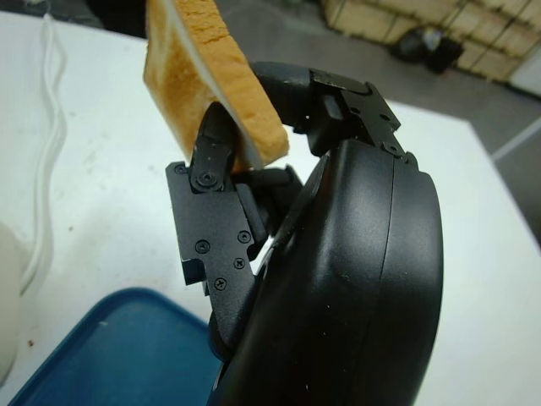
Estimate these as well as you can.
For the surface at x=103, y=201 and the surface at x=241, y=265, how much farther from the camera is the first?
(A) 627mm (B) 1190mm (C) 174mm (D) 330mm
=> C
